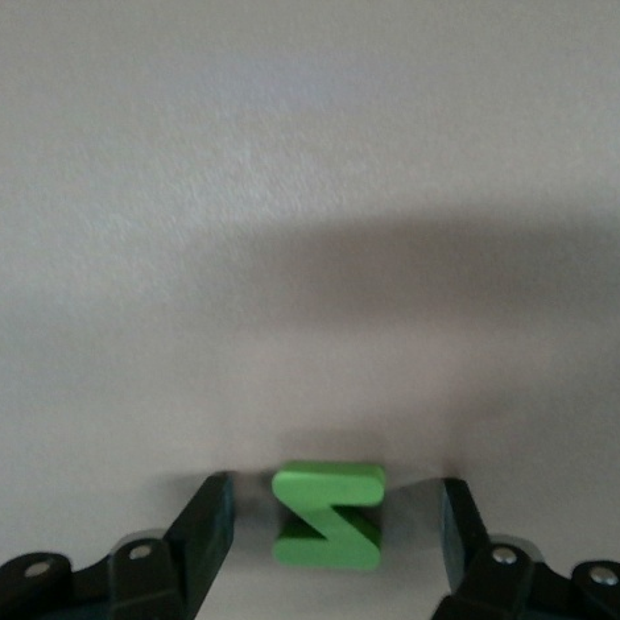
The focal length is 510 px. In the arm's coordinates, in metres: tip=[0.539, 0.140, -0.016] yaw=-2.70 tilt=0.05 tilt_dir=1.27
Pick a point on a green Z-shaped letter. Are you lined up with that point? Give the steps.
Green Z-shaped letter: at (329, 515)
Going straight down, the gripper lands at: (336, 515)
Gap right in the image ≈ 0.000 m
Gap up in the image ≈ 0.010 m
Image right, in the arm's axes = (cos(yaw), sin(yaw)) = (cos(-2.70), sin(-2.70)) = (-0.904, -0.427)
Image up, in the arm's axes = (-sin(yaw), cos(yaw)) = (0.427, -0.904)
Move = gap right × image right + gap up × image up = 0.000 × (-0.904, -0.427) + 0.010 × (0.427, -0.904) = (0.004, -0.009) m
Goal = tip + move = (0.539, 0.140) + (0.004, -0.009) = (0.543, 0.131) m
Distance to move = √(0.004² + (-0.009)²) = 0.010 m
Lined up (within 0.02 m)? 0.010 < 0.02, so yes
